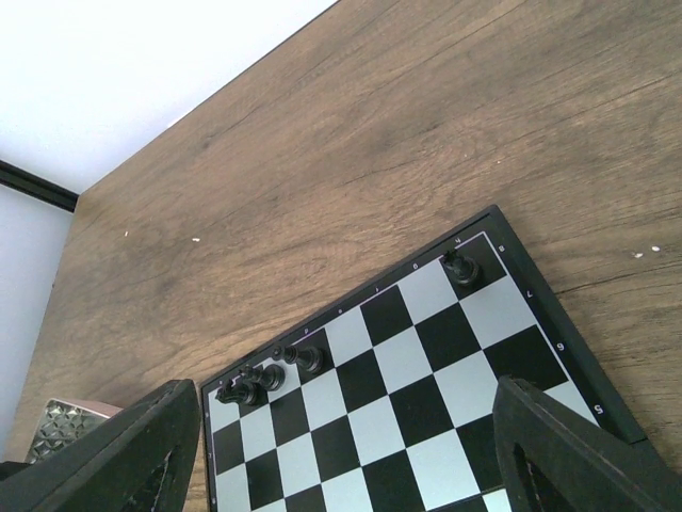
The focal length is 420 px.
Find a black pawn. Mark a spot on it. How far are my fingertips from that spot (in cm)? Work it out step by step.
Where the fingertips would meet: at (345, 406), depth ≈ 9.5 cm
Black pawn: at (309, 360), depth ≈ 28.3 cm
Ahead = object depth − fingertip depth = 28.3 − 9.5 = 18.8 cm
Right of the fingertips ≈ -2.2 cm
Down from the fingertips ≈ 3.6 cm
Total distance = √(ahead² + right² + down²) = √(18.8² + (-2.2)² + 3.6²) = 19.3 cm
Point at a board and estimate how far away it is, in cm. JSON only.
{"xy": [387, 431], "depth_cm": 24.4}
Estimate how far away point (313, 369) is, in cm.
28.5
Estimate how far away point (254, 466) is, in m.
0.293
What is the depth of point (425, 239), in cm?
29.6
